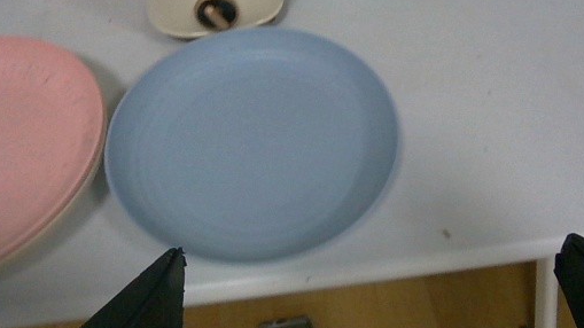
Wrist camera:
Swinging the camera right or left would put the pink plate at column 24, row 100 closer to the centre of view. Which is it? left
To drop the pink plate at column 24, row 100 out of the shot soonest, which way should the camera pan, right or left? right
